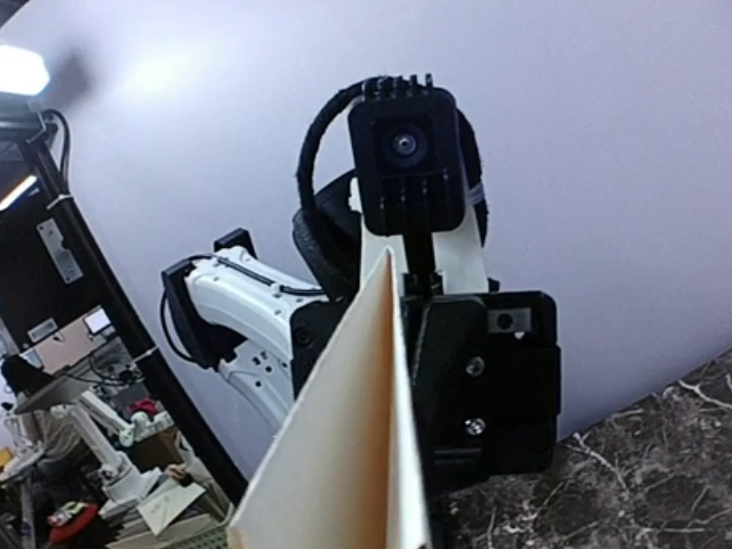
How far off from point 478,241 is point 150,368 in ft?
2.117

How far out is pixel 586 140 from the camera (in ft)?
2.103

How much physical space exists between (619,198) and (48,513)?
360.0cm

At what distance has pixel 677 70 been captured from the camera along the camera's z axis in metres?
0.611

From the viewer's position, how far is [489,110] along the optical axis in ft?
2.113

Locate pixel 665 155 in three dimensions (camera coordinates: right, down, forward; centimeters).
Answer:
(39.2, -16.4, 63.5)

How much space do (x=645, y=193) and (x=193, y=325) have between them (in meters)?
0.571

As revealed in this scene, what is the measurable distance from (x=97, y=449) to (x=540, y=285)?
3.655 feet

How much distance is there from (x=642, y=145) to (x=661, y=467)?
402mm

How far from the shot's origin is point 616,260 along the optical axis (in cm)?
66.7

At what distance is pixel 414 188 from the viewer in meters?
0.190

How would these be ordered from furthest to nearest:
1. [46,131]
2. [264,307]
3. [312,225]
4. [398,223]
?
[46,131], [264,307], [312,225], [398,223]

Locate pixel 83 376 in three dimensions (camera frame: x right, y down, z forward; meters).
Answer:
(-0.522, 0.178, 0.902)

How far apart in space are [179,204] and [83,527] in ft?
7.966

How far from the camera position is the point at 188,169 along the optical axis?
686 mm

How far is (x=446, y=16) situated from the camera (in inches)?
24.56

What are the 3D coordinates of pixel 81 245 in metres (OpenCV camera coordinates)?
(-0.399, -0.046, 0.699)

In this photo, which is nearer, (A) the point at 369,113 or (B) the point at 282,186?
(A) the point at 369,113

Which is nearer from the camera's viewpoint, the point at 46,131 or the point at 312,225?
the point at 312,225

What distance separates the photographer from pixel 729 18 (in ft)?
1.928

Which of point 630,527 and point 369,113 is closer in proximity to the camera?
point 369,113

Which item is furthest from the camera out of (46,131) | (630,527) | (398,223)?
(46,131)

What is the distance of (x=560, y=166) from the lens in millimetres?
650
